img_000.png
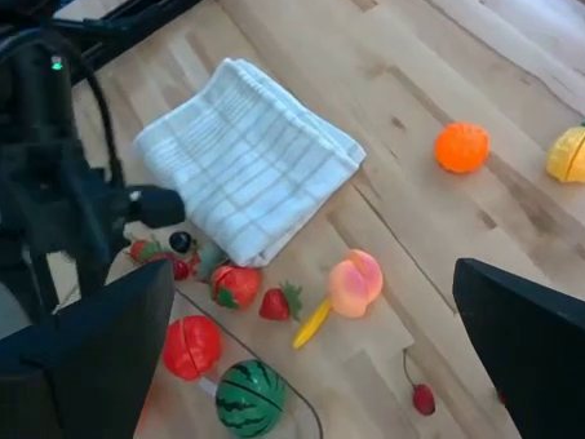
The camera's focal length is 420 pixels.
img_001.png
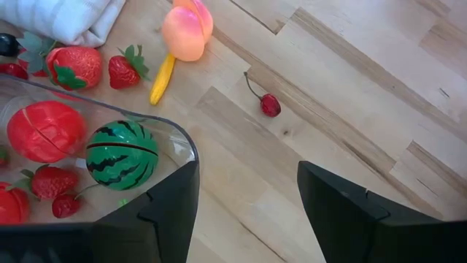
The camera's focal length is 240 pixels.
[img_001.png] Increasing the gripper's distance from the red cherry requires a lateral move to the right.
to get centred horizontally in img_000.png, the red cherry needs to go left.
